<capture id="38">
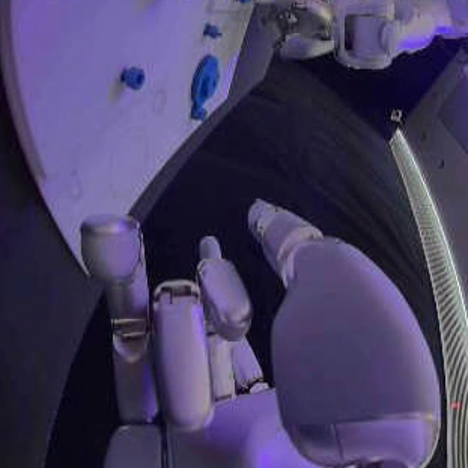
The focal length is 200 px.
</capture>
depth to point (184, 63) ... 21.2 cm
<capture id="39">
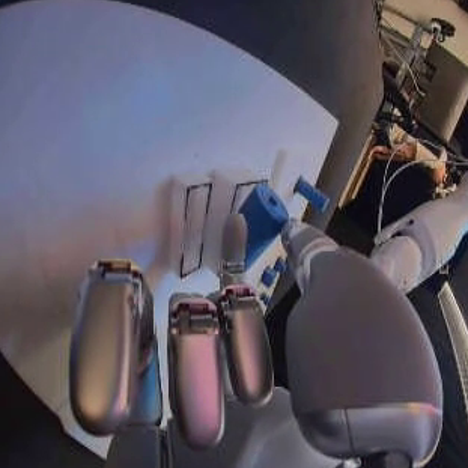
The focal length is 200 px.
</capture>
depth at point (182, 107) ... 10.1 cm
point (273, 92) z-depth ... 14.5 cm
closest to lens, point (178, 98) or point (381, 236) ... Point (178, 98)
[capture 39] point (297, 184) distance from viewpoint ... 24.1 cm
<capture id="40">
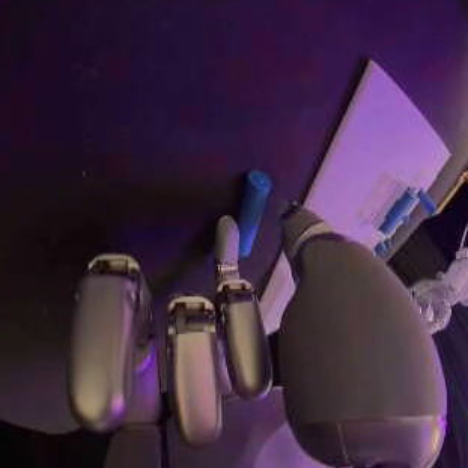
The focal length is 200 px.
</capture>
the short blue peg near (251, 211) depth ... 12.2 cm
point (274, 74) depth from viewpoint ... 8.6 cm
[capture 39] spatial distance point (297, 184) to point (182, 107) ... 17.5 cm
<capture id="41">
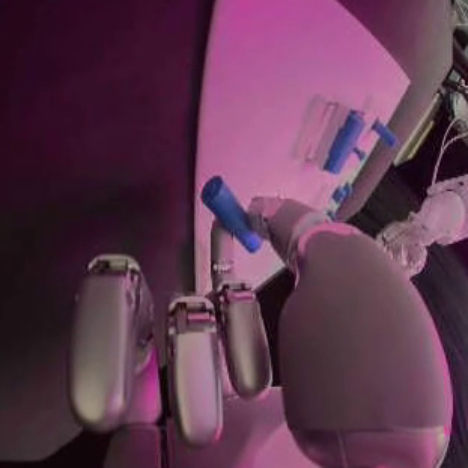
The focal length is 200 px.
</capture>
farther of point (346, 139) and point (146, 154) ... Point (346, 139)
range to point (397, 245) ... 33.0 cm
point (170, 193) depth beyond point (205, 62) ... 4.6 cm
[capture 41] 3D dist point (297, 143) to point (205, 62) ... 12.1 cm
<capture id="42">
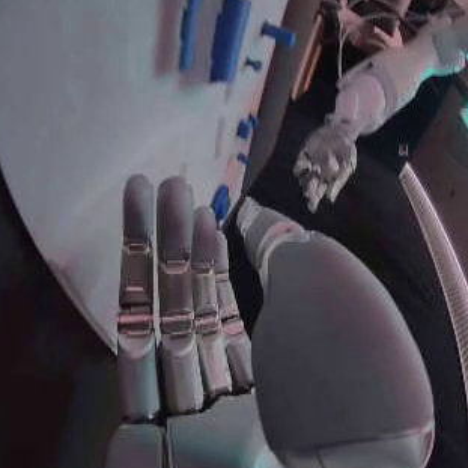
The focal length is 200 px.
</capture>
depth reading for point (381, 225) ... 146.9 cm
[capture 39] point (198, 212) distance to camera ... 12.8 cm
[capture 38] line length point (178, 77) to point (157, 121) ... 4.8 cm
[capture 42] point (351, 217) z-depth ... 137.5 cm
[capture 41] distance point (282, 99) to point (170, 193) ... 10.1 cm
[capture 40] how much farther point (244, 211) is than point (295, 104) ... 2.5 cm
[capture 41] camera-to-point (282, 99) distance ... 14.6 cm
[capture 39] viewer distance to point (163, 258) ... 13.5 cm
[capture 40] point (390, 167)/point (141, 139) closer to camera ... Point (141, 139)
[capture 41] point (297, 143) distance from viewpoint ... 19.2 cm
